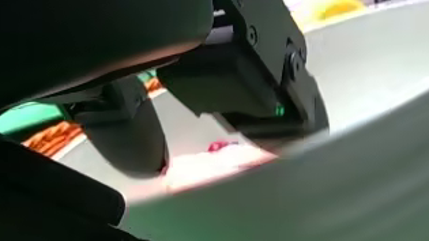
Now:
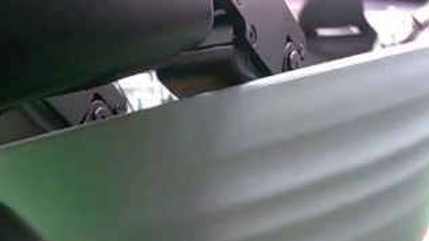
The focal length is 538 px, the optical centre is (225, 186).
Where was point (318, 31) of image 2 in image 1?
out of view
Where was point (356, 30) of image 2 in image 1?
out of view
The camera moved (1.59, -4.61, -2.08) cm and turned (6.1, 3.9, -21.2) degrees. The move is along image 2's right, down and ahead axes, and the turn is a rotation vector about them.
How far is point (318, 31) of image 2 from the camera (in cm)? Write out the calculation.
Same point in image 1: out of view, so can't triangulate
Depth by eye ≈ 213.3 cm
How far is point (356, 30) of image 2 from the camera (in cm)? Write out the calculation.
Same point in image 1: out of view, so can't triangulate
Depth by eye ≈ 198.9 cm
